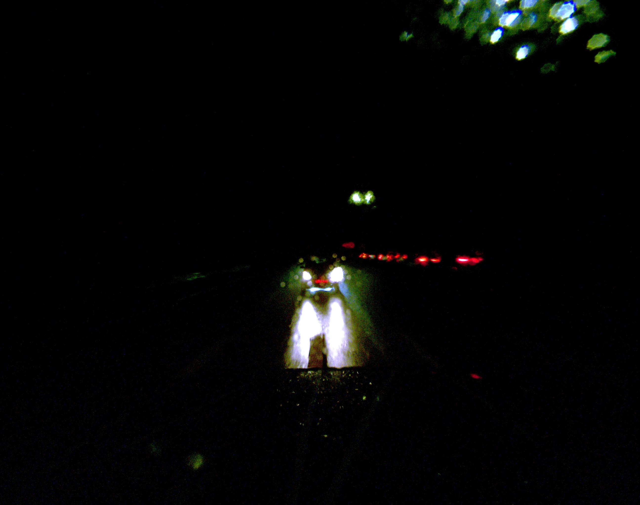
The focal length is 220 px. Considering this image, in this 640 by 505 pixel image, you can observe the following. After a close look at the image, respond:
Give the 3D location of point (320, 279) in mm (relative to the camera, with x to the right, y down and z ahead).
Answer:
(-37, 1019, 9286)

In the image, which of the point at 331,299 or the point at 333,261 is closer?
the point at 331,299

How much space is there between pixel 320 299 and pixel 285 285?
363 cm

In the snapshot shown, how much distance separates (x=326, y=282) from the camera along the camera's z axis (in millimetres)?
8850

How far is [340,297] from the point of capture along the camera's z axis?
845 centimetres

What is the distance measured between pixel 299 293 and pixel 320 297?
931mm

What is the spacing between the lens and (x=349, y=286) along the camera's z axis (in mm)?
10910

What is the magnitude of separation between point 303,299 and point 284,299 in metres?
0.75

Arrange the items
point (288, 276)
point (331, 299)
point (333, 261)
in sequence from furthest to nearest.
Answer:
point (288, 276) → point (333, 261) → point (331, 299)

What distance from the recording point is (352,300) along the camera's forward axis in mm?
7900

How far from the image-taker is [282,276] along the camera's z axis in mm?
16583

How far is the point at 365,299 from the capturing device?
7.80m

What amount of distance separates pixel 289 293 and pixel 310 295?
4.35 ft

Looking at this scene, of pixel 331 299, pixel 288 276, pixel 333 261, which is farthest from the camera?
pixel 288 276

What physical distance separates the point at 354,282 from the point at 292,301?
17.0 ft

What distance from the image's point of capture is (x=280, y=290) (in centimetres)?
1075

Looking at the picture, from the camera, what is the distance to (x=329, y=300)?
26.1 feet

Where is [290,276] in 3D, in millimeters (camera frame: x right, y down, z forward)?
(-2250, 1613, 16722)

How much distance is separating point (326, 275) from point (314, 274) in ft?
2.17

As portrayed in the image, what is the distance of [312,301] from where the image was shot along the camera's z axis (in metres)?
8.77

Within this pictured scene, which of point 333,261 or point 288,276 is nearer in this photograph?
point 333,261

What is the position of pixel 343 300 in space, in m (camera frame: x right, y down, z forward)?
(0.77, 1.60, 7.95)
